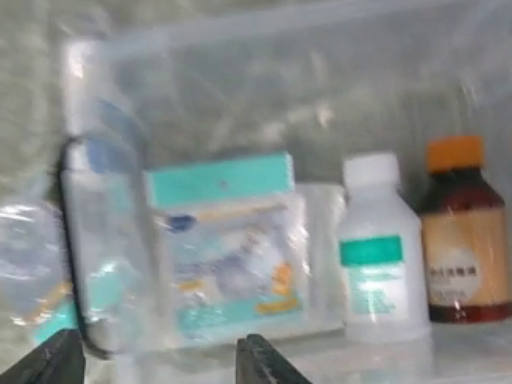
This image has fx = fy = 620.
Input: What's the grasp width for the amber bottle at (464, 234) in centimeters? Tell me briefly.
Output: 4.0 cm or so.
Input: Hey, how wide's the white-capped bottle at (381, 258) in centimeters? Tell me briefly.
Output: It's about 4.1 cm across.
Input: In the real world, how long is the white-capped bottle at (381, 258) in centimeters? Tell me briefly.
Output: I'd put the white-capped bottle at (381, 258) at 10.0 cm.
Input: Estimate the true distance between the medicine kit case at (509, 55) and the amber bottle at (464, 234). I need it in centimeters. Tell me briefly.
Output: About 9.5 cm.
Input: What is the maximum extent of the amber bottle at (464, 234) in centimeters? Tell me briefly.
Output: That's around 9.9 cm.
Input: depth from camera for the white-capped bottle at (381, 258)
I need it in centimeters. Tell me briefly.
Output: I'd estimate 31.9 cm.
